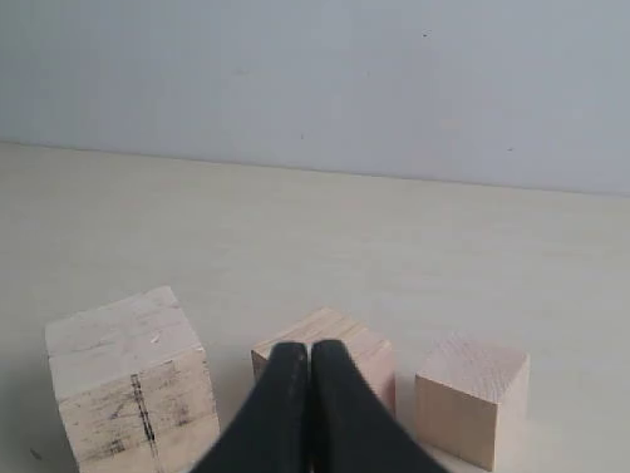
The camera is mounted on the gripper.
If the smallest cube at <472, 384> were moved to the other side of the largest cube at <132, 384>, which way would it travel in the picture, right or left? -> left
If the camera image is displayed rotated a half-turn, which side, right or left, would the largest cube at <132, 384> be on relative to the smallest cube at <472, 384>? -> right
